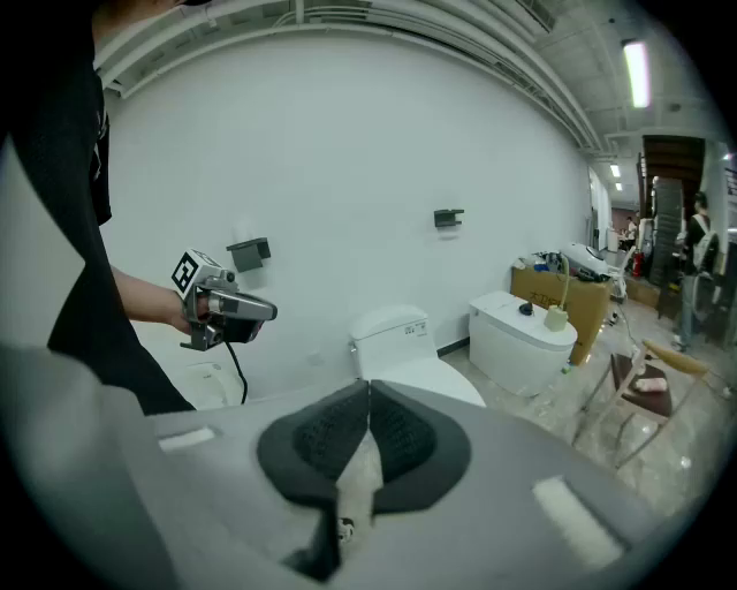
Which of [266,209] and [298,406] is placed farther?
[266,209]

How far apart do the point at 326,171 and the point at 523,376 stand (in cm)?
158.0

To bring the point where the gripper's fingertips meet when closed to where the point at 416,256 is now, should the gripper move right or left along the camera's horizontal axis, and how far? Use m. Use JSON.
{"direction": "right", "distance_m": 0.297}

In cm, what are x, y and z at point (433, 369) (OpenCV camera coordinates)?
(28.6, 34.3, 71.4)

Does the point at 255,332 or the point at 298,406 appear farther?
the point at 255,332

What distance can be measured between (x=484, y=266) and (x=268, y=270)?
149.5cm

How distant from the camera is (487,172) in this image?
101.2 cm

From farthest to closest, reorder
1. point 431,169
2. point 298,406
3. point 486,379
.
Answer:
point 486,379, point 431,169, point 298,406

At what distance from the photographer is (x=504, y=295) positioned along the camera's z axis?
1.13 m

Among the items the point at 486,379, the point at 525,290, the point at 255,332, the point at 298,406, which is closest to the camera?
the point at 298,406

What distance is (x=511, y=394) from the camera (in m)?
0.85

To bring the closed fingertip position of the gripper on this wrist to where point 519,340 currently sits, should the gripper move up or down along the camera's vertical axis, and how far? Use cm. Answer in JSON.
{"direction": "down", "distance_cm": 20.9}

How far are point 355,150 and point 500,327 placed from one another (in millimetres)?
1292

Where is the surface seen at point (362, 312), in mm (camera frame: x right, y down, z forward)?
(-44, 124, 1052)

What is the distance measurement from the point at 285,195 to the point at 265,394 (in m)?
1.27

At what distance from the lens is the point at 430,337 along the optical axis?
820 millimetres

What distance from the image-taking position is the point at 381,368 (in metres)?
0.78

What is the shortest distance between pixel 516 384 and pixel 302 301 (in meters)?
1.39

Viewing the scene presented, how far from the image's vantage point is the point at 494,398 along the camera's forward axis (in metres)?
0.88

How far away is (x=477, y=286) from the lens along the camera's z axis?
126.3 cm

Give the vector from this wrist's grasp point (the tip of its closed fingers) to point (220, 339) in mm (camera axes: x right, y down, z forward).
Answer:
(-243, 26, 129)

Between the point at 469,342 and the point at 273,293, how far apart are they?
158.5 centimetres

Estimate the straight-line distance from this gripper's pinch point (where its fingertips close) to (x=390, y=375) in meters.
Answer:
0.73

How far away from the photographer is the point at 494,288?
133.7cm

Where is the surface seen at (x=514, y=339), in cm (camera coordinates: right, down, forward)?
(80.9, 26.2, 79.2)

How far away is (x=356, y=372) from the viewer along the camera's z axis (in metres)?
1.17

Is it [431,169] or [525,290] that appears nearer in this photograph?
[431,169]
